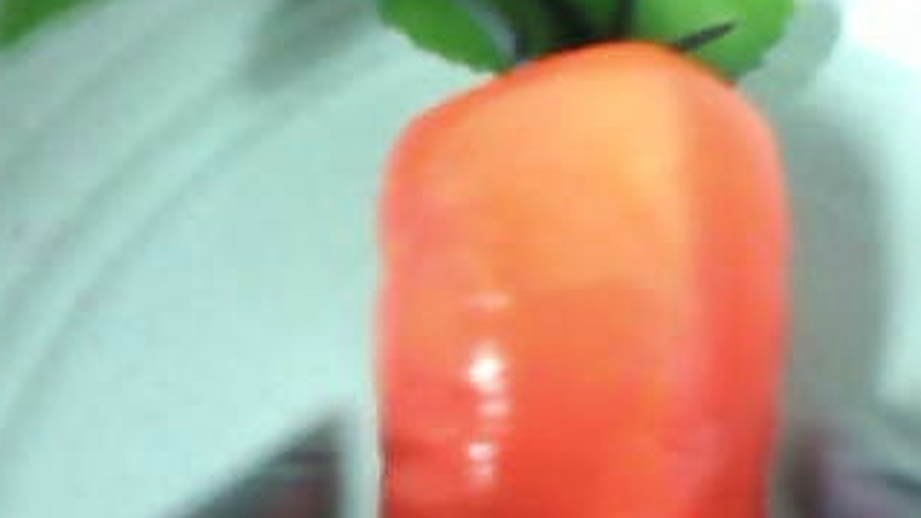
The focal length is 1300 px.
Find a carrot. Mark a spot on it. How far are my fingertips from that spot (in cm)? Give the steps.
Where the fingertips would meet: at (583, 444), depth ≈ 13.4 cm
Carrot: at (583, 212), depth ≈ 10.6 cm
Ahead = object depth - fingertip depth = 10.6 - 13.4 = -2.8 cm
Right of the fingertips ≈ 0.0 cm
Down from the fingertips ≈ -2.4 cm
Total distance = √(ahead² + right² + down²) = √((-2.8)² + 0.0² + (-2.4)²) = 3.7 cm
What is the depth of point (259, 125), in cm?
16.2
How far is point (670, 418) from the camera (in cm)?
10.3
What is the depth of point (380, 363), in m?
0.110
